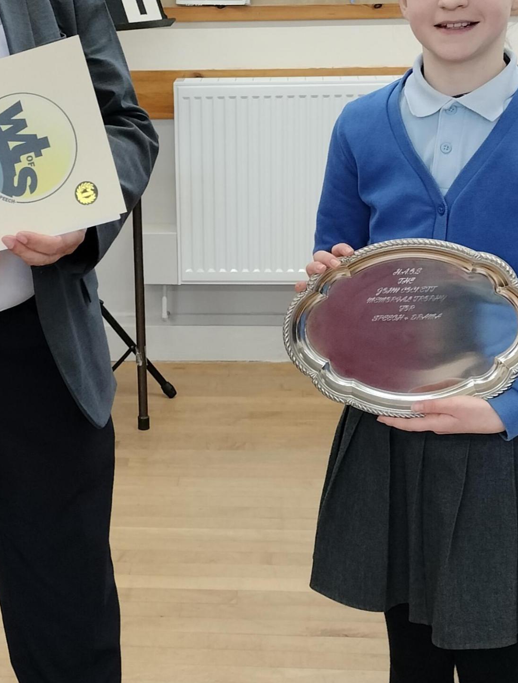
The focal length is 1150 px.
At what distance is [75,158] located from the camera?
1.30m

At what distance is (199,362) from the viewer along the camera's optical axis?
3.98 meters

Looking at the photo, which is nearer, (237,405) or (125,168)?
(125,168)

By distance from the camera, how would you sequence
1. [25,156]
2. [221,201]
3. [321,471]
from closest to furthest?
1. [25,156]
2. [321,471]
3. [221,201]

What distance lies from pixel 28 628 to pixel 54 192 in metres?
0.65

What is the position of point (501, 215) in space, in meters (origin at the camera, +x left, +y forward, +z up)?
(-0.27, 1.29, 0.14)

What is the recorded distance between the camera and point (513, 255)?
1.31 m

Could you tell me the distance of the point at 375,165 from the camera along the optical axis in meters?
1.35

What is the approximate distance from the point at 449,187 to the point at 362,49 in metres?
2.50

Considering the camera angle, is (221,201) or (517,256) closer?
(517,256)

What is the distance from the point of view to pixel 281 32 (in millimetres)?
3670

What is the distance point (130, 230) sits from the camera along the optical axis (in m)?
3.70

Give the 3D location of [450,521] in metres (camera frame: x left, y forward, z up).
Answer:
(-0.22, 1.33, -0.21)

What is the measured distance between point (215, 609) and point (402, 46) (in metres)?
2.05

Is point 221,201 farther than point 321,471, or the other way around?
point 221,201

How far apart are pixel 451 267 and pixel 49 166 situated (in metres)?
0.46

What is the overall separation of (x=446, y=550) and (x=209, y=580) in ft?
4.11

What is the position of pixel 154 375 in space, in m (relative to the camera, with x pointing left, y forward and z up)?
(0.34, 3.67, -0.11)

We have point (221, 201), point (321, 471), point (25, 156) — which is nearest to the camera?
point (25, 156)

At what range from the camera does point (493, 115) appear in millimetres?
1293

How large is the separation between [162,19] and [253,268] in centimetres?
89

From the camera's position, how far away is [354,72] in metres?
3.66

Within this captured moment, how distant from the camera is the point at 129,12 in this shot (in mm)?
3214
